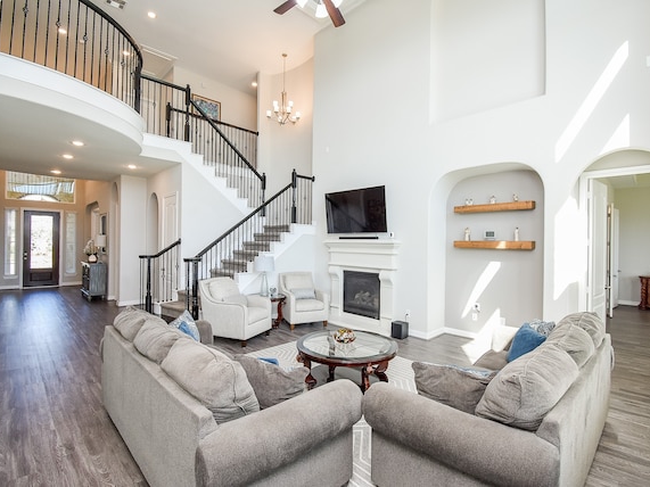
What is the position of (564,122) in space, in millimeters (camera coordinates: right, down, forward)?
(2761, -1397, 3907)

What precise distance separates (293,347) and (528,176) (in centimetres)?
398

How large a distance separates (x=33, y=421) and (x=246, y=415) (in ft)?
7.79

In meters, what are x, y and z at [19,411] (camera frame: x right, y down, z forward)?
(-2.59, 1.43, 2.95)

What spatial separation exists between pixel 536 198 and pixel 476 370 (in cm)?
335

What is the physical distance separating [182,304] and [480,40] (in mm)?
6194

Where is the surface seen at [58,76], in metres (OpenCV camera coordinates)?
(-2.97, -1.86, 3.87)

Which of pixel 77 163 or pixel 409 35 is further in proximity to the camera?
pixel 77 163

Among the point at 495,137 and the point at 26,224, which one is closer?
the point at 495,137

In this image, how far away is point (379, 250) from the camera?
5580mm

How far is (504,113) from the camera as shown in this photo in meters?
4.38

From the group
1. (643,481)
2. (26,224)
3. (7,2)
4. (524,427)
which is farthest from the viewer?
(26,224)

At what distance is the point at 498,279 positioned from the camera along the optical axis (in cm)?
493

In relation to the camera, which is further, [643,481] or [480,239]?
[480,239]

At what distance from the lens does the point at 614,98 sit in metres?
3.59

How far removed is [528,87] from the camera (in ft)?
14.3

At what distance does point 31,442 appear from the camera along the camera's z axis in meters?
2.49

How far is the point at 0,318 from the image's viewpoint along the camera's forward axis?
253 inches

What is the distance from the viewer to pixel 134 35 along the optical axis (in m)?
7.31

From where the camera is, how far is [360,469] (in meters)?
2.16

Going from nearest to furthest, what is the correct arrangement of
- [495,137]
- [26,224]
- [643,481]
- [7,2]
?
[643,481], [495,137], [7,2], [26,224]

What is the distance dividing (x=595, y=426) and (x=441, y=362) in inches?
81.5

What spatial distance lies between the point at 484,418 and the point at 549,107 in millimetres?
3955
